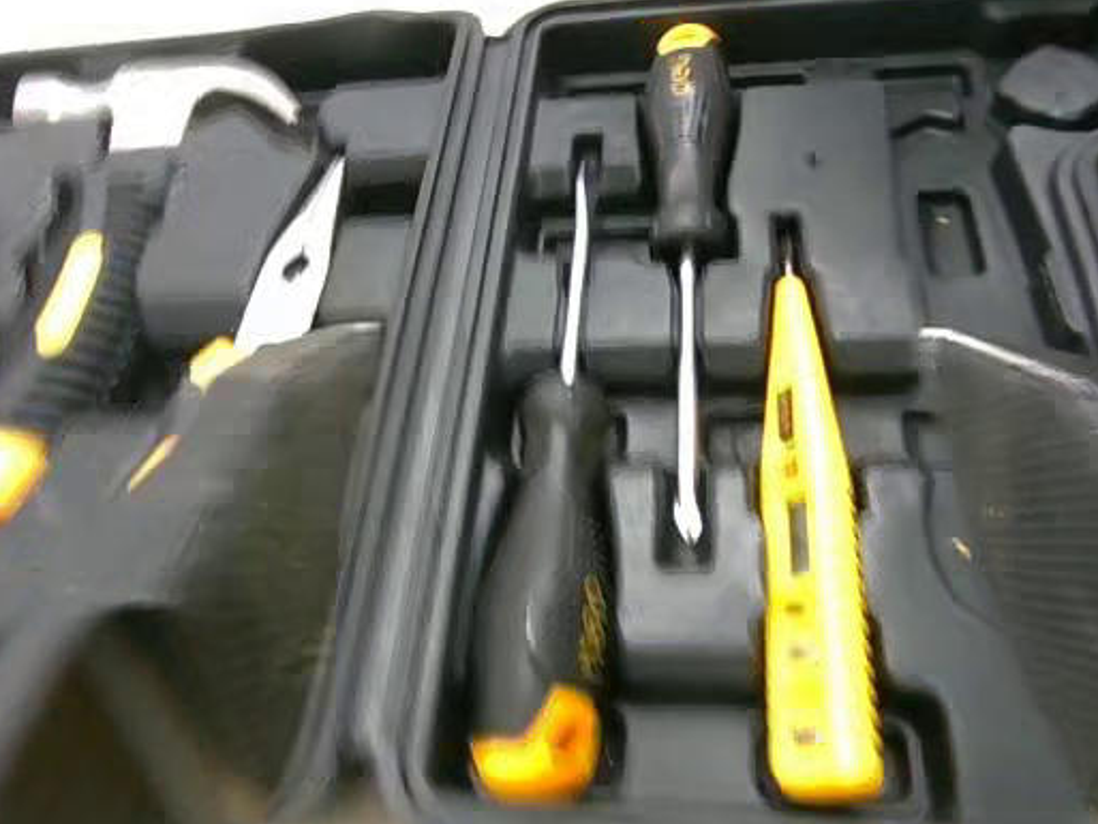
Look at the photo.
Can you estimate how wide the yellow tester actually is? In centimetres, please. A rough figure will do. Return JSON. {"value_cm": 2}
Estimate how far from the lens the yellow tester is. In centimetres, please. A rough figure will do. Return JSON. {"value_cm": 16}
